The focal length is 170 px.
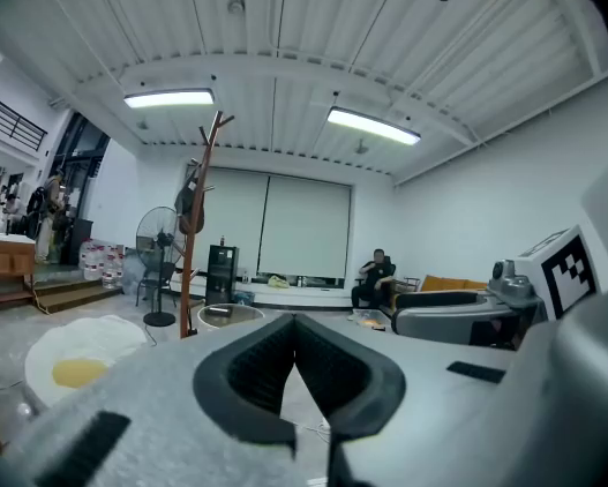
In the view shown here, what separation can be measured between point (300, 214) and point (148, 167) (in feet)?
11.094

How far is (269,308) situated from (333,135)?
311.7 cm

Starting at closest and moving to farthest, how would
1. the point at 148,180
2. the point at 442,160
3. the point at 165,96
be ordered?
the point at 165,96, the point at 442,160, the point at 148,180

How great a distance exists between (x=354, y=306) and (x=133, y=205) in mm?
4755

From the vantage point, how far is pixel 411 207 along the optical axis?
3242mm

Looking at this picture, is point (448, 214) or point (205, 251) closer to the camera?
point (448, 214)

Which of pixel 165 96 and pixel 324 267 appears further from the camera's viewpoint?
pixel 324 267

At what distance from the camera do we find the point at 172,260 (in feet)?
7.065

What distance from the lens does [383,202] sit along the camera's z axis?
3.523 m

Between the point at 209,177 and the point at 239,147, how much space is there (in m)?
0.883

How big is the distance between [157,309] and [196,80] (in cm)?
306.6

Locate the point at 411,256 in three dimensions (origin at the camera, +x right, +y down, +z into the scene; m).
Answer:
(2.157, 0.292, 3.222)

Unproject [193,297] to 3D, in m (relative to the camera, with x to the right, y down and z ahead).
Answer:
(-1.988, 1.010, 2.754)

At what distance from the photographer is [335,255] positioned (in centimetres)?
350.5

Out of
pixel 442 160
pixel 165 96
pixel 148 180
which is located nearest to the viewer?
pixel 165 96

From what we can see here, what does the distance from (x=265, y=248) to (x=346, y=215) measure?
179.8 centimetres

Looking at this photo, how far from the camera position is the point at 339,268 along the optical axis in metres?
3.521

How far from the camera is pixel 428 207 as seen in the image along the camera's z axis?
2.820m

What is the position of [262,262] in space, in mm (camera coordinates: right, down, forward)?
(-785, 369, 3226)

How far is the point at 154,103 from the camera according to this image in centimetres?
117.9

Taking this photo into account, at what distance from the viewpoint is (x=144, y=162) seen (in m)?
2.570

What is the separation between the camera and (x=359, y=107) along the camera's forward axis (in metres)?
1.755

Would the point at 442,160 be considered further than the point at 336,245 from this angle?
No
